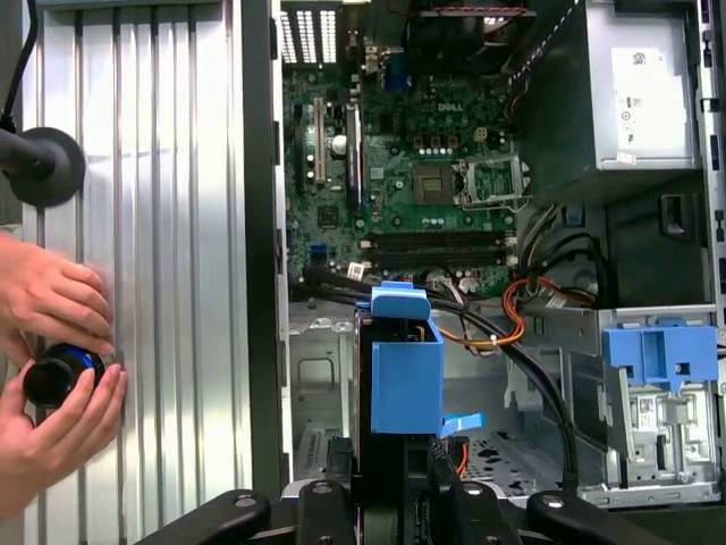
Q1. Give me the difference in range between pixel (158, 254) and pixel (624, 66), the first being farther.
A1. 131 mm.

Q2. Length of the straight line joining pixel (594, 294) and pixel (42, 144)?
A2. Best guess: 596 mm.

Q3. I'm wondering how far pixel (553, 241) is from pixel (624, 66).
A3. I'd say 186 mm.

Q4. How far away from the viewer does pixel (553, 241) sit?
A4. That's 479 mm.

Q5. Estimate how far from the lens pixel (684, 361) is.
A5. I'd estimate 317 mm.

